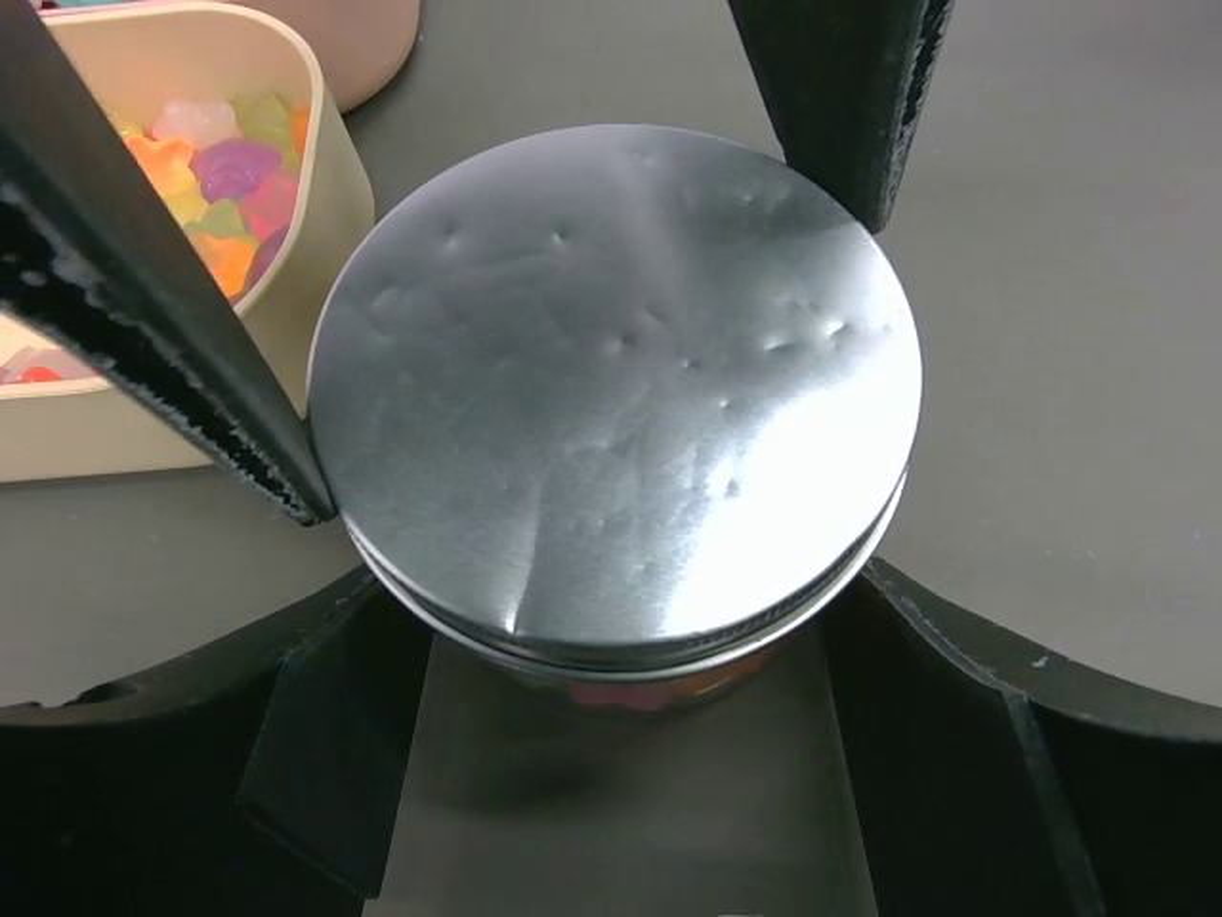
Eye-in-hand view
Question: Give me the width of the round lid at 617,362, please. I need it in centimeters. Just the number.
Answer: 7.6

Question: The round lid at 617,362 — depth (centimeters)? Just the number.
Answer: 9.4

